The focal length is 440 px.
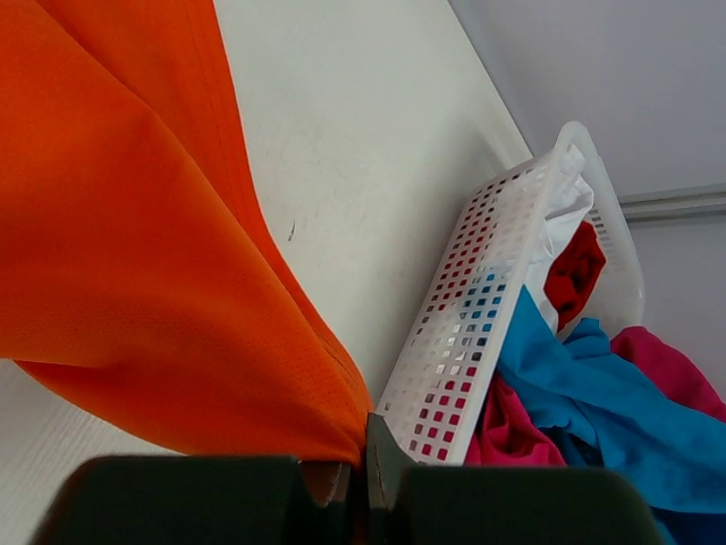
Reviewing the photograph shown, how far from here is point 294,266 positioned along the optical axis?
0.282m

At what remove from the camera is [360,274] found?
1.044 feet

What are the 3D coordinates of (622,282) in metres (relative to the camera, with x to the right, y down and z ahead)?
(0.245, 0.003, 0.418)

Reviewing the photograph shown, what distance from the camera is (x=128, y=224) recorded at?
0.186 m

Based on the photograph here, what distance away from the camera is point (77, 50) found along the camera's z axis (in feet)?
0.652

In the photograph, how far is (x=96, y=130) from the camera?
0.657ft

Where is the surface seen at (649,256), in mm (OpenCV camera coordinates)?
(294, -24, 453)

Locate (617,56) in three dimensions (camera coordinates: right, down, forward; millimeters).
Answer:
(235, -206, 406)

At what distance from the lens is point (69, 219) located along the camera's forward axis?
18.3 cm

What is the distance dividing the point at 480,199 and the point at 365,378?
0.581ft

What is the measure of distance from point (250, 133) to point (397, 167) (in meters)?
0.125

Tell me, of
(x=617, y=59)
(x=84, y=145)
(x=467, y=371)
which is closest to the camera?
(x=84, y=145)

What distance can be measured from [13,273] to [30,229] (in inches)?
0.72

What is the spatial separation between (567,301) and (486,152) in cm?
15.6

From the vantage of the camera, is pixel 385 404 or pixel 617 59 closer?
pixel 385 404

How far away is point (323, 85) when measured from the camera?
29.2 cm

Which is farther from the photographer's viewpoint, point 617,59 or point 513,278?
point 617,59

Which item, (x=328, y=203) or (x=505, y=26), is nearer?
(x=328, y=203)

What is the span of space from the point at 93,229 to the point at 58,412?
85 millimetres

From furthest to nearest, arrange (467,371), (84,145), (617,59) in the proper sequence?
(617,59), (467,371), (84,145)

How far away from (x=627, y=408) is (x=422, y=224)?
0.192 m

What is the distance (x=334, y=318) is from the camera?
11.98 inches

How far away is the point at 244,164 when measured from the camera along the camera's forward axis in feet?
0.836
